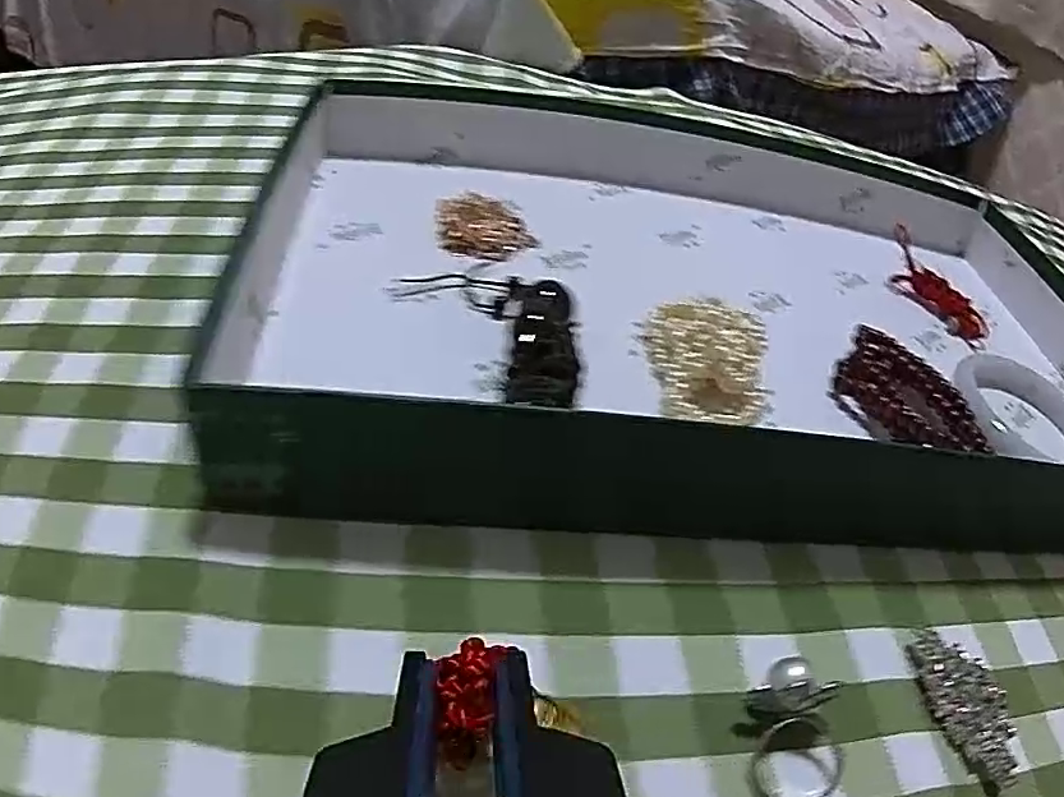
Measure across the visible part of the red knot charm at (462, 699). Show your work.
True size ~ 2.3 cm
Endpoints: (450, 767), (475, 636)
Size in pixels = sqrt((475 - 450)**2 + (767 - 636)**2) = 133 px
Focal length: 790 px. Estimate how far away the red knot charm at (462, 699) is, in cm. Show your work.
Distance = focal length * true size / size in pixels = 790 * 2.3 / 133 = 13.7 cm
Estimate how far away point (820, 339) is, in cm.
25.4
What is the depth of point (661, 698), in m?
0.151
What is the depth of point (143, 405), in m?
0.194
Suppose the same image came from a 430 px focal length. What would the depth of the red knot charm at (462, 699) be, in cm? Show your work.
Distance = focal length * true size / size in pixels = 430 * 2.3 / 133 = 7.4 cm
